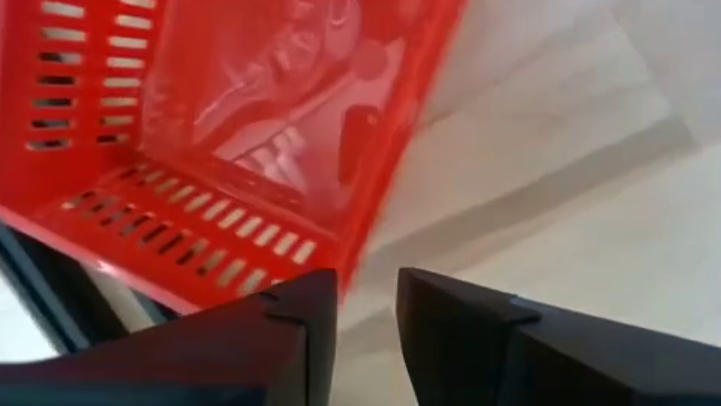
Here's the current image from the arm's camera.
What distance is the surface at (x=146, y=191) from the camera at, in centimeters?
17.3 centimeters
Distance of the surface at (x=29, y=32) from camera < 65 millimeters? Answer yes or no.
No
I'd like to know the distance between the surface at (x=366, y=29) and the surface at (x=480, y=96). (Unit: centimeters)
4.2 centimeters
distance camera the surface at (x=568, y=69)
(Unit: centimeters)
15.0 centimeters
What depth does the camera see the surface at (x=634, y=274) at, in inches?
6.4 inches
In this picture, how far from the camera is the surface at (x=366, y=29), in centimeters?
15.7 centimeters
